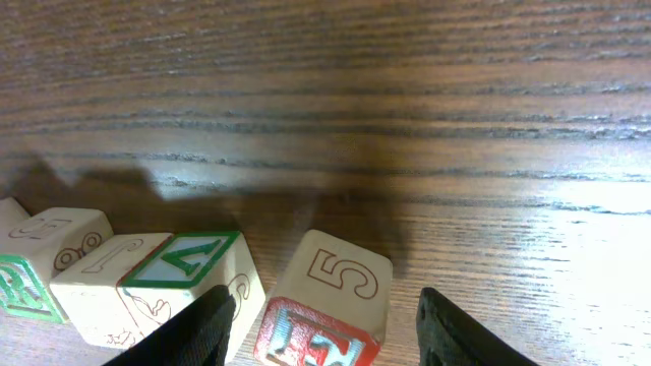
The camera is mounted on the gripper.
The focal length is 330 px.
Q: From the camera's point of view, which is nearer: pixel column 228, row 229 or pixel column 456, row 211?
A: pixel column 456, row 211
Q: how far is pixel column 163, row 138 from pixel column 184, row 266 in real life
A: 1.6 inches
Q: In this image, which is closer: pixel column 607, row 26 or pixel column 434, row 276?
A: pixel column 607, row 26
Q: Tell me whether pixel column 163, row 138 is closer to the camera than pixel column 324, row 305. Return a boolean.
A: false
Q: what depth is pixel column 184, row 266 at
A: 4.0 inches
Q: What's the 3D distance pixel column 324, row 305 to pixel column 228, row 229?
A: 2.0 inches
